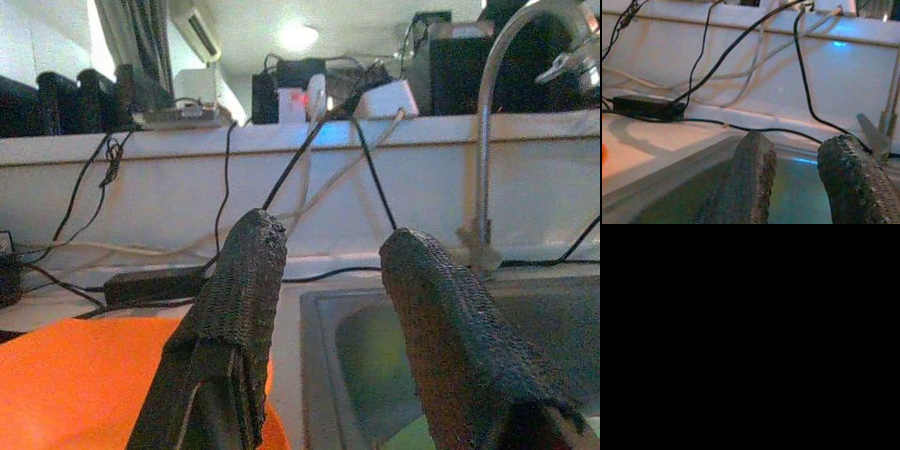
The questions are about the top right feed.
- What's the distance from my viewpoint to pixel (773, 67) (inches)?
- That's 21.8 inches.
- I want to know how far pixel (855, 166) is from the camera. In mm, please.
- Looks like 76 millimeters.
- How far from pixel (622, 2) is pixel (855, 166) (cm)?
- roughly 69.4 centimeters
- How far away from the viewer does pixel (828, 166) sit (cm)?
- I'd say 9.3 centimeters.
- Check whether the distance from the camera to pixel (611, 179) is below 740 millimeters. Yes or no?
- Yes
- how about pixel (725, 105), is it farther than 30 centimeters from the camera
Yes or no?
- Yes
